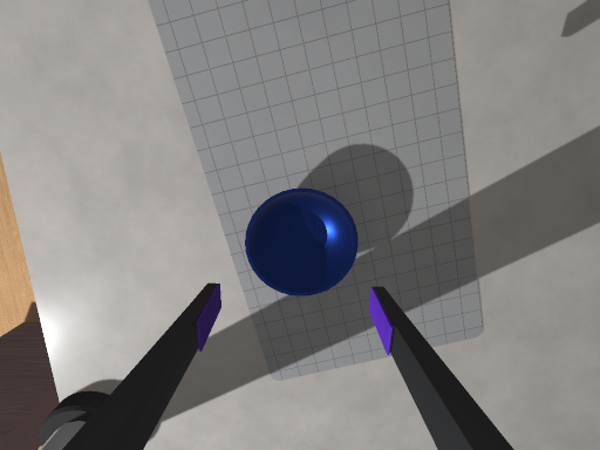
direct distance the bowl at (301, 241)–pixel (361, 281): 70 mm
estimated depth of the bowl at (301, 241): 261 mm
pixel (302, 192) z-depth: 227 mm
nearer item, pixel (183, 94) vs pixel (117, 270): pixel (183, 94)
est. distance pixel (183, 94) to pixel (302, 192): 125 mm
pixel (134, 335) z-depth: 288 mm
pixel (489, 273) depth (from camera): 277 mm
